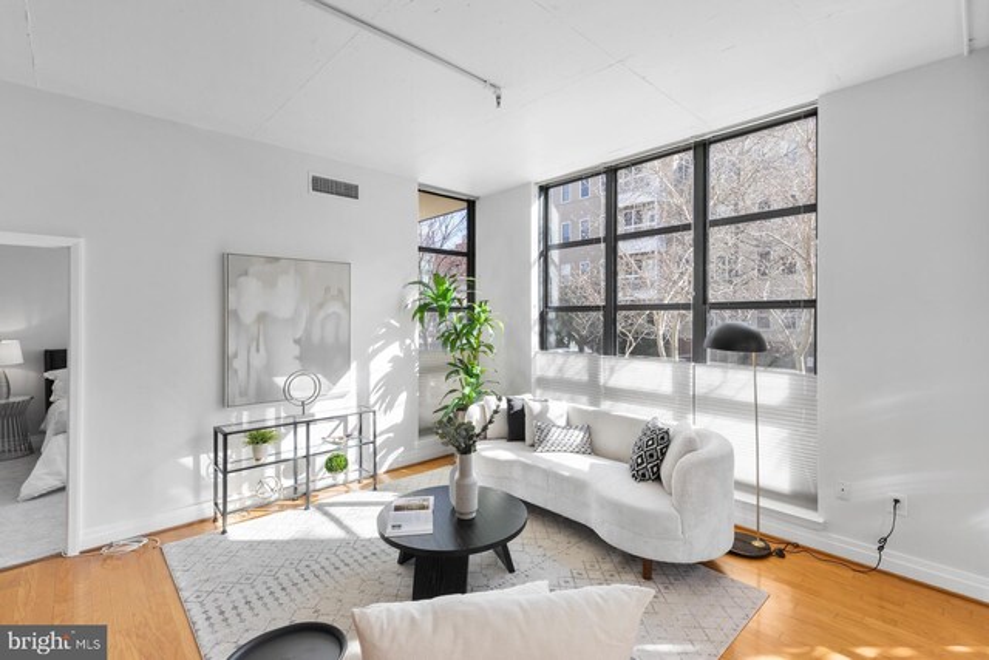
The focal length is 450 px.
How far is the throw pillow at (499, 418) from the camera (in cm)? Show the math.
Endpoints: (492, 395), (494, 439)
Physical size ≈ 39.6 cm
Size in the image = √((494 - 492)² + (439 - 395)²) = 44 px
Depth = focal length · physical size / size in the image = 450 · 39.6 / 44 = 405.0 cm
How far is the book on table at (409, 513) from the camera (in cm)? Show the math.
Endpoints: (387, 516), (433, 516)
Physical size ≈ 25.8 cm
Size in the image = 433 - 387 = 46 px
Depth = focal length · physical size / size in the image = 450 · 25.8 / 46 = 252.4 cm
